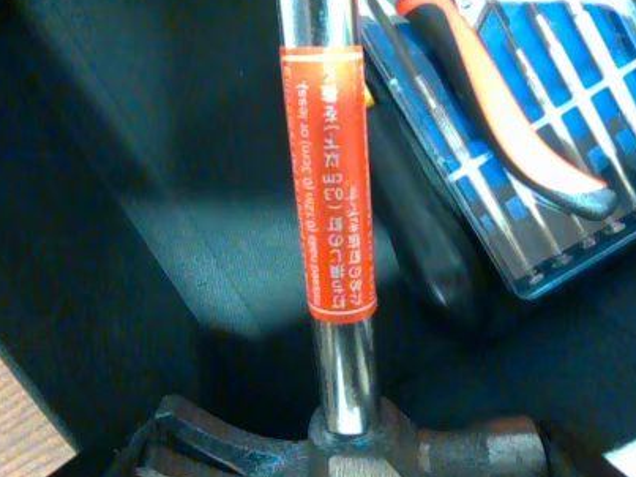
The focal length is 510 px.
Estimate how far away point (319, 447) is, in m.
0.085
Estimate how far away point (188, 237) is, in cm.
17.3
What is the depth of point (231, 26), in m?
0.161
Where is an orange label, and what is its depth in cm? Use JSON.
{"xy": [322, 71], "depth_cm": 6.0}
